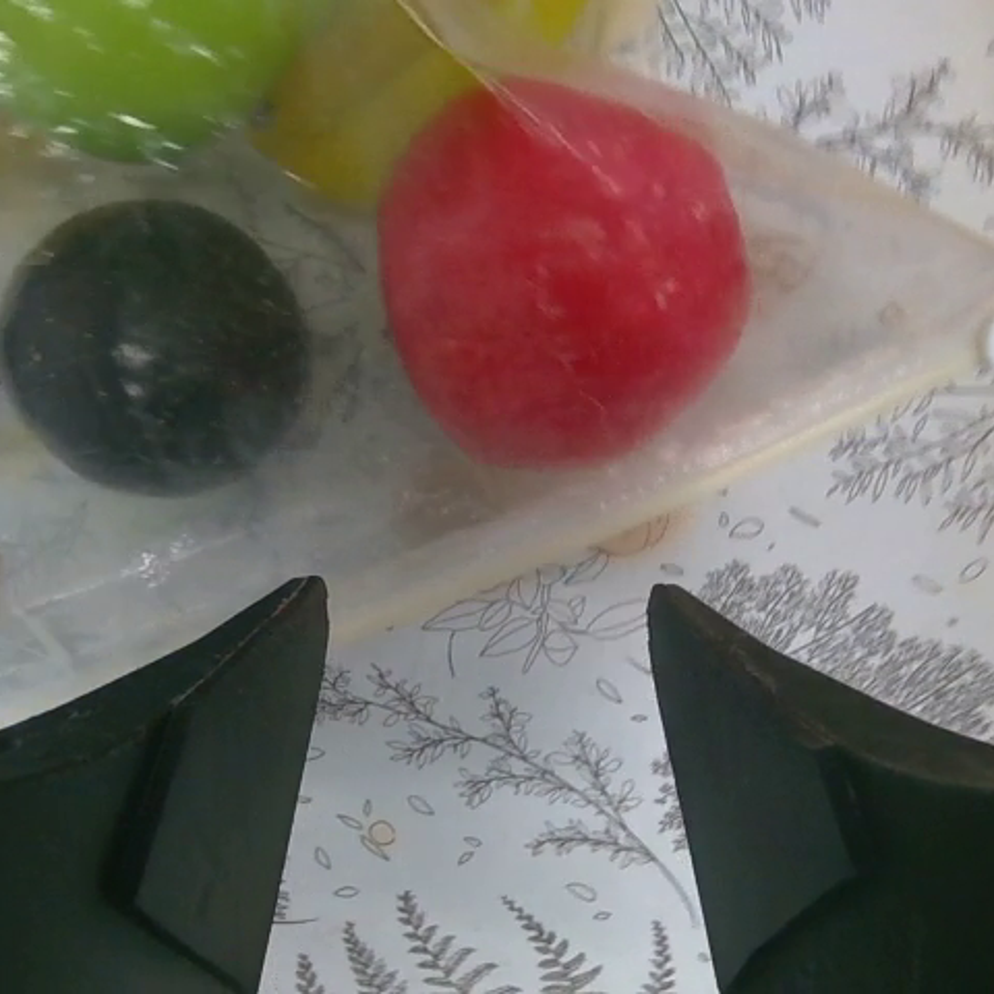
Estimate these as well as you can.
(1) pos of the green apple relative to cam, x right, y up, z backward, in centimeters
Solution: (-5.5, 6.4, -12.0)
